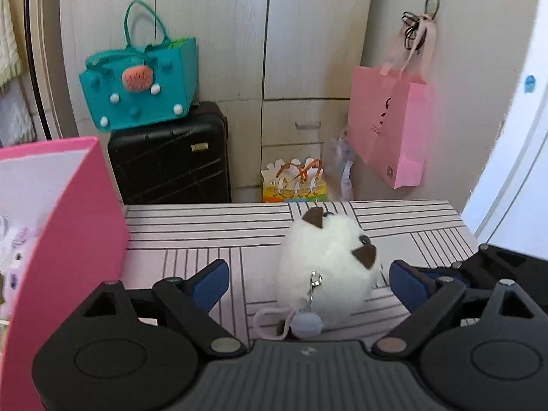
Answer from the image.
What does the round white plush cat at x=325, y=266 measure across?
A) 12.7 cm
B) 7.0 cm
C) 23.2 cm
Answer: B)
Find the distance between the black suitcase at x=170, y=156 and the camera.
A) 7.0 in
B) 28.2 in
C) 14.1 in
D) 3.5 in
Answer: B)
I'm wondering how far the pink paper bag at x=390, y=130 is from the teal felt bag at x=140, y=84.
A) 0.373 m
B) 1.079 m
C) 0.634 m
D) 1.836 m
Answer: C)
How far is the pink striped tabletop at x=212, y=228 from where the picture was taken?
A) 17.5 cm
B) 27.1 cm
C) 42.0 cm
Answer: B)
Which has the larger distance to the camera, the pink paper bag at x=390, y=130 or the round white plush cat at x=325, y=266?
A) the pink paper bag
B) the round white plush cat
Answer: A)
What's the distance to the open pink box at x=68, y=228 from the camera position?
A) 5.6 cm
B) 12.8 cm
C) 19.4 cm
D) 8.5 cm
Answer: B)
